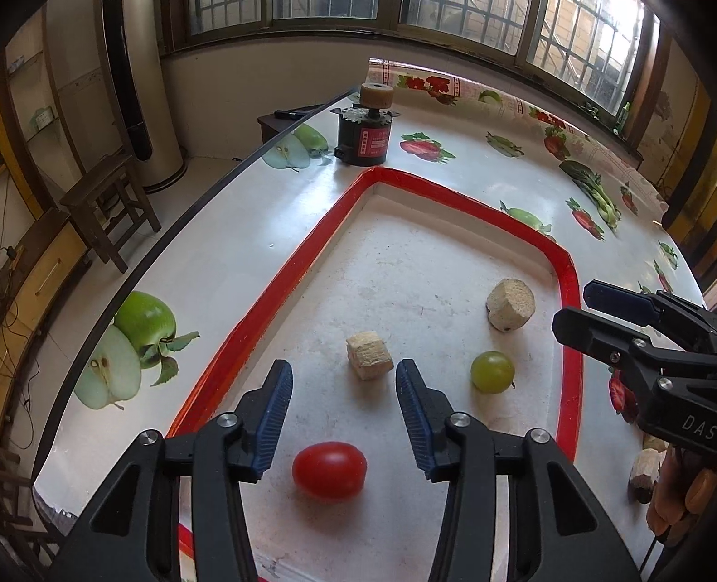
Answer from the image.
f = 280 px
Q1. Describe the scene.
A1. A black two-fingered gripper is held over a shallow tray on a table in a room with windows. In the tray are a small tomato, a grape and two tan chunks. The tablecloth is printed with fruit and vegetables, and a dark jar stands behind the tray.

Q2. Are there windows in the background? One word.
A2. Yes

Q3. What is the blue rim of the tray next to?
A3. The tray's rim is red, not blue.

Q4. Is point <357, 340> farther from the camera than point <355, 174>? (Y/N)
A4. N

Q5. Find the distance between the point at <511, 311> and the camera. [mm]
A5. 159 millimeters

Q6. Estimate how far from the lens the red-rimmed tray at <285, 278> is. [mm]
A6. 158 millimeters

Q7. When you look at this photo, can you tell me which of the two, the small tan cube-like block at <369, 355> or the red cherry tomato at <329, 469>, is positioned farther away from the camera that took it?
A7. the small tan cube-like block

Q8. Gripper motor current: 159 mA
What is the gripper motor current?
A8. The gripper motor current is 159 mA.

